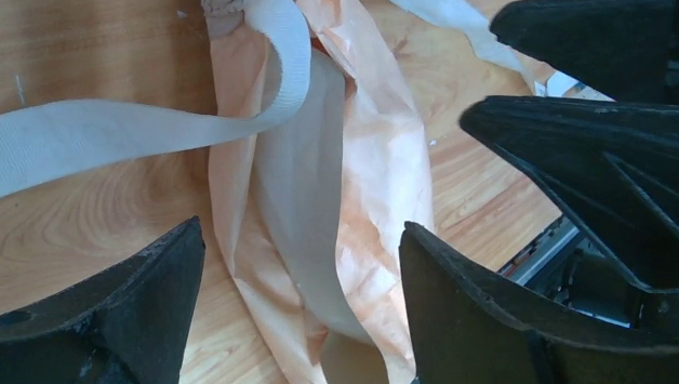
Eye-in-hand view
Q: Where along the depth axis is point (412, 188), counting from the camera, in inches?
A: around 7.4 inches
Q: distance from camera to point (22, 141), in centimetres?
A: around 14.9 centimetres
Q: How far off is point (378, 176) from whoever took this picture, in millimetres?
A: around 173 millimetres
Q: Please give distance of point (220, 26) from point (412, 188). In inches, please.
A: around 3.7 inches
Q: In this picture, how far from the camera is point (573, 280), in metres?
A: around 0.510 metres
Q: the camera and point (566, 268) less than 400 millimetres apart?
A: no
